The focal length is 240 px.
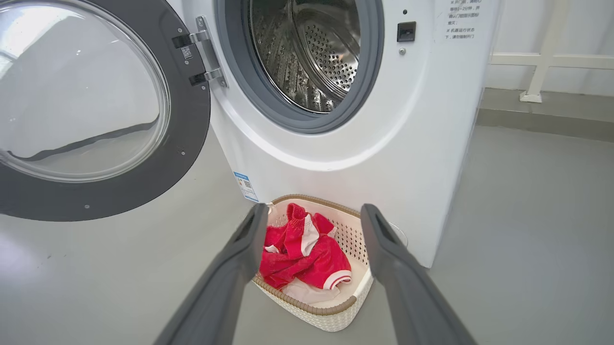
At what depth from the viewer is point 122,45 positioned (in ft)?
1.243

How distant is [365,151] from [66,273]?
90.6 centimetres

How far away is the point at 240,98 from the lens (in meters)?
0.536

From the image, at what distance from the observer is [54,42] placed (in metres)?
0.327

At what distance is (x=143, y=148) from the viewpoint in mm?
456

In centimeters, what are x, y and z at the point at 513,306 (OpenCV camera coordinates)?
(38.3, 25.2, 41.9)

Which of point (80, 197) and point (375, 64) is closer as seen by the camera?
point (375, 64)

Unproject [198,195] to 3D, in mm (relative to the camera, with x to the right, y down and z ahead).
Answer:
(-393, 92, 872)

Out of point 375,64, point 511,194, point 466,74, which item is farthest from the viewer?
point 511,194

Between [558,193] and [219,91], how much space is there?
915 millimetres

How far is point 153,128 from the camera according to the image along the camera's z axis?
17.90 inches

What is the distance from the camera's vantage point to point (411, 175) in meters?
0.379

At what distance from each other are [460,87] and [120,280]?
849 mm

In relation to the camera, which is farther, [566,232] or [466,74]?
[566,232]

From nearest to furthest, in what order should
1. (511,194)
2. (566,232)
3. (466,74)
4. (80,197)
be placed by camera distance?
(466,74) → (80,197) → (566,232) → (511,194)

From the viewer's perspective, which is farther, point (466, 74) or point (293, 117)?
point (293, 117)

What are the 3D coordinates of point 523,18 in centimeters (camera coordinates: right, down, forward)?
(79.5, -55.5, 81.9)

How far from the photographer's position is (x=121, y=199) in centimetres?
46.2

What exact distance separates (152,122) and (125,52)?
0.123 metres

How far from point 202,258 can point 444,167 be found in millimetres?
614

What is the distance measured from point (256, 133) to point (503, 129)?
0.933 m

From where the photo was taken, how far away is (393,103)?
348mm

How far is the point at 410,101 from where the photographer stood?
32.7cm
